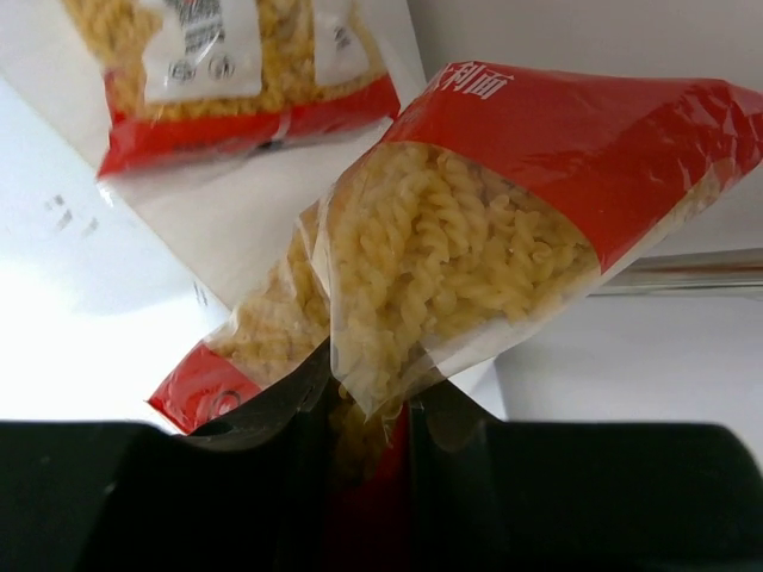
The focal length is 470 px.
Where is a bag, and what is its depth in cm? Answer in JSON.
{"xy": [210, 76], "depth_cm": 19.7}
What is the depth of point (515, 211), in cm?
10.3
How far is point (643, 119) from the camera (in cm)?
11.2
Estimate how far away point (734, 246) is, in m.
0.249
